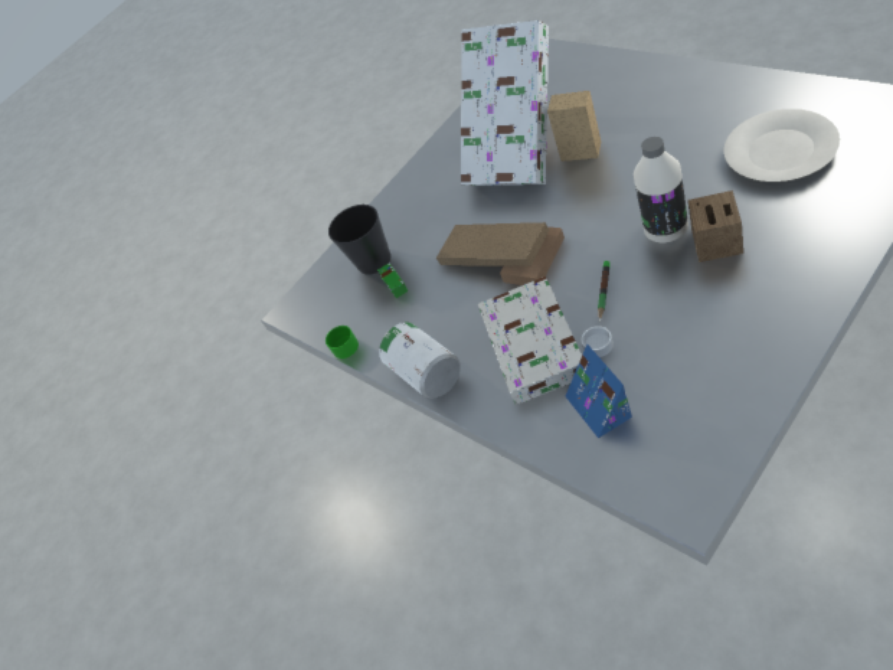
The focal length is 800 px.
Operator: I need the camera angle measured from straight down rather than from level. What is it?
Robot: 43°
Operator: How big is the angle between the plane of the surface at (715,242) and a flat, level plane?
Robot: 90°
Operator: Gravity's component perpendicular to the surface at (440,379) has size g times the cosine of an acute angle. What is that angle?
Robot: 90°
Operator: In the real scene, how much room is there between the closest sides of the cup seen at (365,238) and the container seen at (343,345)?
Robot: 12.8cm
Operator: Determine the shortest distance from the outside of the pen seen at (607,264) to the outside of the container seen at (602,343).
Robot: 1.9cm
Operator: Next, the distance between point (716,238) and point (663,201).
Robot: 9.1cm
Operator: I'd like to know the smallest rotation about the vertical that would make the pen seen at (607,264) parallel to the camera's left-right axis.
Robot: 78°
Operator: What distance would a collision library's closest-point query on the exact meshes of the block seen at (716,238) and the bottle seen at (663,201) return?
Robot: 0.7cm
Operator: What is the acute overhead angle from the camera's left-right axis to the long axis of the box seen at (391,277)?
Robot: 63°
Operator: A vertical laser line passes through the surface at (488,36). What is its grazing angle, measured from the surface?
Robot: 46°
